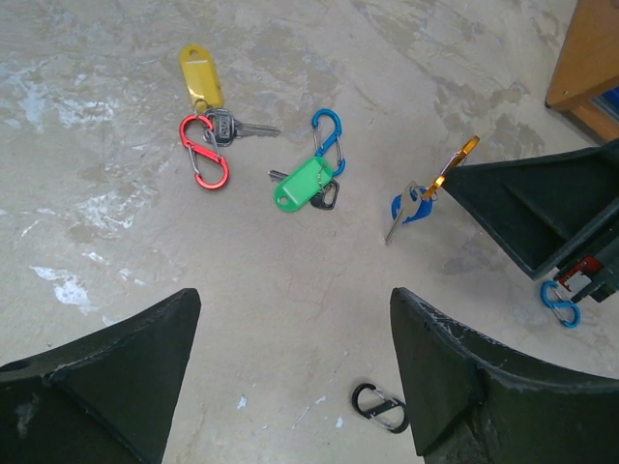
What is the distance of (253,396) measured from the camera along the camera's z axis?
9.72 inches

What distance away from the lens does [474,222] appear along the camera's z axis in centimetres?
32.0

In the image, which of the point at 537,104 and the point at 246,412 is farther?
the point at 537,104

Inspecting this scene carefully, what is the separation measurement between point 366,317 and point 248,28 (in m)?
0.229

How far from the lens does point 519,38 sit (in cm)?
36.3

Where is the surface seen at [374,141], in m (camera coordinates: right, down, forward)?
(0.048, -0.074, 0.297)

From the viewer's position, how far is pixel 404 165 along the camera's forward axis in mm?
304

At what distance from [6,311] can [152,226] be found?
90 mm

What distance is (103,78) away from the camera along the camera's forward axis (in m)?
0.238

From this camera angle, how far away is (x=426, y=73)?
32.1 cm

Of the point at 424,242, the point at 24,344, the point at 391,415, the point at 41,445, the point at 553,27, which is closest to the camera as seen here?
the point at 41,445

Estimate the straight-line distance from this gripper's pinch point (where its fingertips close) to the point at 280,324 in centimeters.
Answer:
11.6

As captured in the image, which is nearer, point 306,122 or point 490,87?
point 306,122

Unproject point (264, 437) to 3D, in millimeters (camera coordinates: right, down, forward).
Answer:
(-33, 133, 246)

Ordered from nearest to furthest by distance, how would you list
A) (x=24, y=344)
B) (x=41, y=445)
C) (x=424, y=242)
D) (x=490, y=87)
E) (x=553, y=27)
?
(x=41, y=445) → (x=24, y=344) → (x=424, y=242) → (x=490, y=87) → (x=553, y=27)

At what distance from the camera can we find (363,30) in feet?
1.002

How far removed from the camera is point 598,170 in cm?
17.2

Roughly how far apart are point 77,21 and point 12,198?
0.119m

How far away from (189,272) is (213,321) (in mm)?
36

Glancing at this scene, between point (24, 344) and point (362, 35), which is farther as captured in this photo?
point (362, 35)

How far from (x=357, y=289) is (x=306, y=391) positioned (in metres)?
0.080

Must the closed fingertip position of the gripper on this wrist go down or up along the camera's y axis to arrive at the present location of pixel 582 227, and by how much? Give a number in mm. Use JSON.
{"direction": "up", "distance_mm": 28}

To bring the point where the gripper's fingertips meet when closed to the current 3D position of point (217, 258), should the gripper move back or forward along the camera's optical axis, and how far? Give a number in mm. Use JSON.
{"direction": "forward", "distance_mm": 101}

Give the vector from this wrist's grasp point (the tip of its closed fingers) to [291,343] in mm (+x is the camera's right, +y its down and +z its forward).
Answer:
(-7, 50, 110)

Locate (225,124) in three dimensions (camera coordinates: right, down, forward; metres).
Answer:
(-0.061, -0.076, 0.257)

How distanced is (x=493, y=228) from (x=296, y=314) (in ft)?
0.453

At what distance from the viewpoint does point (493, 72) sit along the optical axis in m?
0.347
